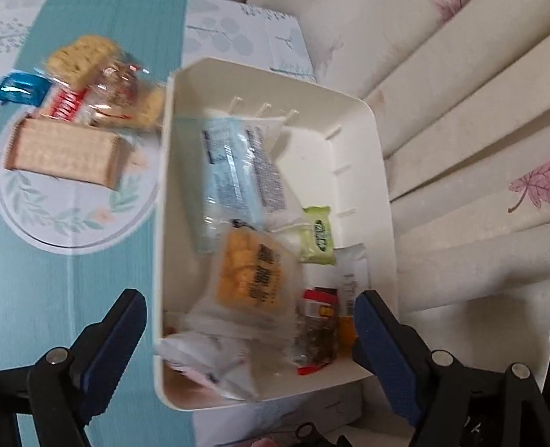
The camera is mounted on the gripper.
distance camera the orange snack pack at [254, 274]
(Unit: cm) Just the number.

26.1

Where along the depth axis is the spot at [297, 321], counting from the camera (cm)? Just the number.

28.6

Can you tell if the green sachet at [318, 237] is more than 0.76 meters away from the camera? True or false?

false

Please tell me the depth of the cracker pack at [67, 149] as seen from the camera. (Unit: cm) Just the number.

24.8

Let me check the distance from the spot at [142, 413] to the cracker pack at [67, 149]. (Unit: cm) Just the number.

27.6

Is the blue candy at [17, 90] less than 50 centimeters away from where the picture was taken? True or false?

true

